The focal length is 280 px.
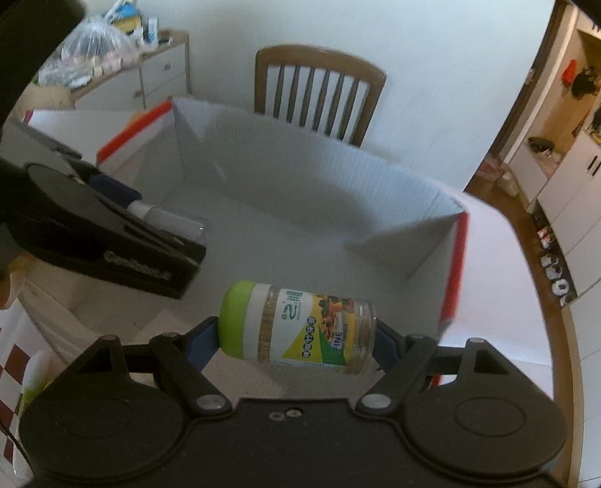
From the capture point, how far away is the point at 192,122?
0.230 m

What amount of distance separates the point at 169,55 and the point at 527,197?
2.753 m

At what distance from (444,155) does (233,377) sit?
3.825 ft

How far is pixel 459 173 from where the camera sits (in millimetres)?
1038

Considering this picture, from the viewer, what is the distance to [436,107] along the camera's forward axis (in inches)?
33.31

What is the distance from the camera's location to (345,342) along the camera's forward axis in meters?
0.118

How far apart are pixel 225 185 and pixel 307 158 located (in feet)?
0.354

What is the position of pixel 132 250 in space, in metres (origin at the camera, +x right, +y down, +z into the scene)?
(-0.057, -0.002, 0.087)

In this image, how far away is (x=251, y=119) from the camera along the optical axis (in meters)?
0.207

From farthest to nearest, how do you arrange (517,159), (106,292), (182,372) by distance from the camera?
(517,159) → (106,292) → (182,372)

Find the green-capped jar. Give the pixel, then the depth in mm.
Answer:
(297, 330), 119 mm

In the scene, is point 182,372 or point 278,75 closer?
point 182,372

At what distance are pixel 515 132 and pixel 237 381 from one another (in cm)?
307.1

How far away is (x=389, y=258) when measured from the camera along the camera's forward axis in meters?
0.254

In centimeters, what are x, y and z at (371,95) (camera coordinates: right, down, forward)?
(26.9, -56.8, 84.2)

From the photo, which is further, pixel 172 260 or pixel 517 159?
pixel 517 159

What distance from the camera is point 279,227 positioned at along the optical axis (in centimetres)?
27.9

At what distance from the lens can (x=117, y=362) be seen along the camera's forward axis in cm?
6.5
